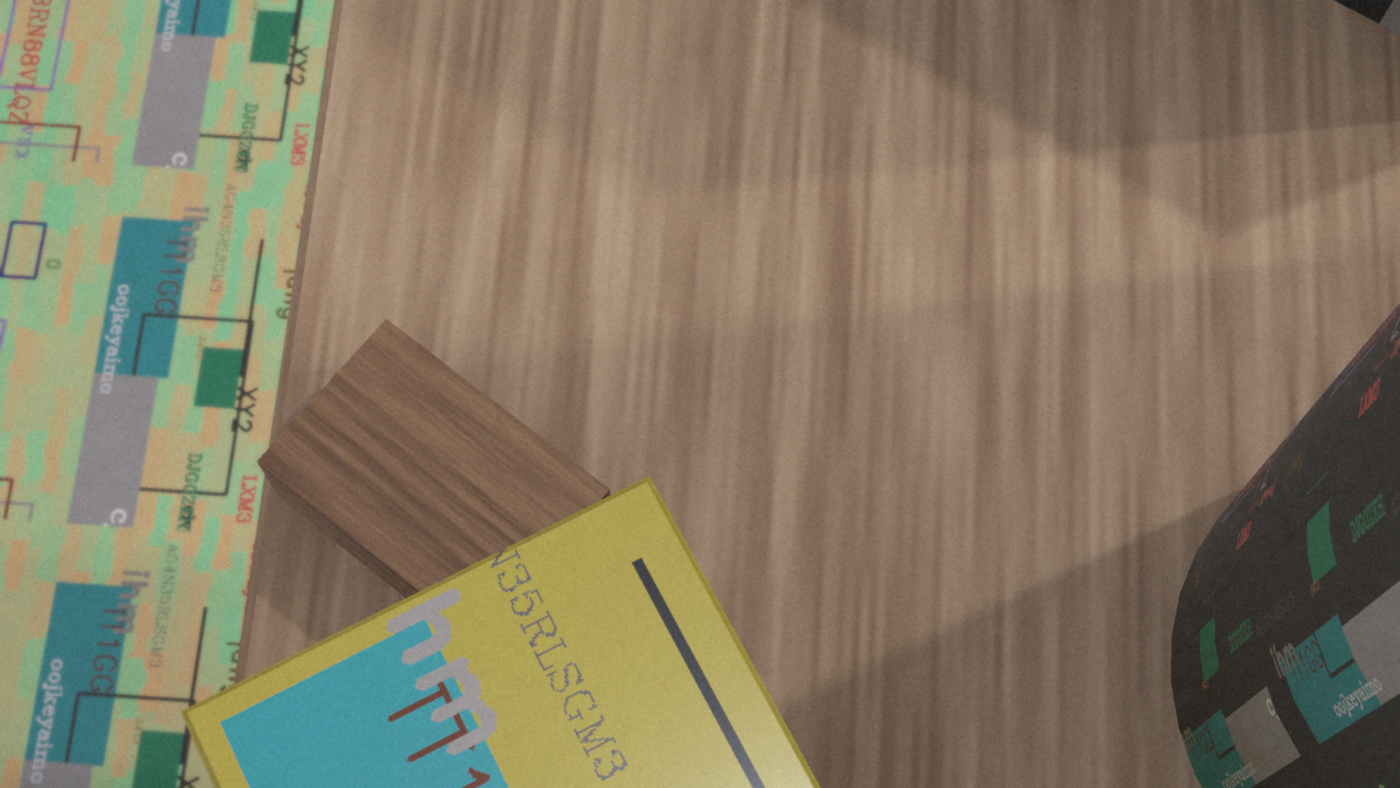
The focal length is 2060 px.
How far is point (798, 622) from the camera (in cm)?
31.5
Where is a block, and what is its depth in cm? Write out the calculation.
Position in the image: (419, 466)
Opposite edges: (364, 564), (494, 401)
Apparent span = √((494 - 364)² + (564 - 401)²) = 208 px
True span ≈ 3.1 cm
Distance from the camera = focal length × true span / apparent span = 2060 × 3.1 / 208 = 30.7 cm
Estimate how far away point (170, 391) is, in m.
1.137
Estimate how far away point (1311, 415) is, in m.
0.258
